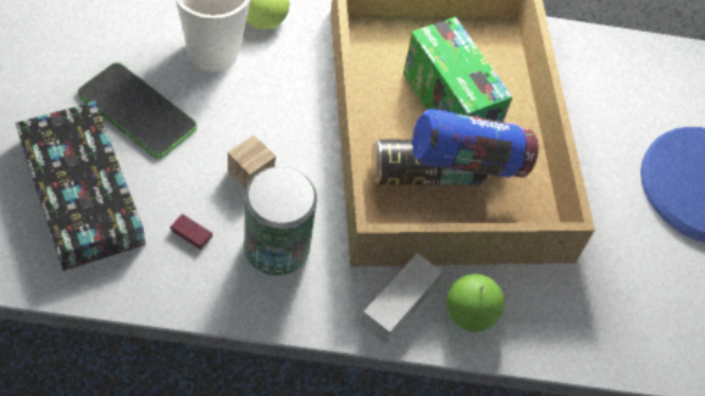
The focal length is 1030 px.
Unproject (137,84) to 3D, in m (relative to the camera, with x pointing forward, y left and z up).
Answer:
(1.238, 0.258, 0.137)

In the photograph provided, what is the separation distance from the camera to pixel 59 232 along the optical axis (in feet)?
3.57

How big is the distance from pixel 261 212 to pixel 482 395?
36.58 inches

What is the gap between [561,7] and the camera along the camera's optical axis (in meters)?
1.66

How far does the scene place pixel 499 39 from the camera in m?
1.34

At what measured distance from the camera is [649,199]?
4.017 ft

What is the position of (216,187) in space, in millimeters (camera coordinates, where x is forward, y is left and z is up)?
(1181, 155, 12)

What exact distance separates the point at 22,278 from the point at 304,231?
305 millimetres

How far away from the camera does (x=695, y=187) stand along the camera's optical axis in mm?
1229

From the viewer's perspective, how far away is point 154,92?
4.048ft

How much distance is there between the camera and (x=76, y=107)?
3.857ft

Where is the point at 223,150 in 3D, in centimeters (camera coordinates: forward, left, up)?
(121.0, 15.1, 5.6)

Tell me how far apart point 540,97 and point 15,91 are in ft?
2.08

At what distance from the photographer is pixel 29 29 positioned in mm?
1276

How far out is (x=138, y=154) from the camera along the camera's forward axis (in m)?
1.19
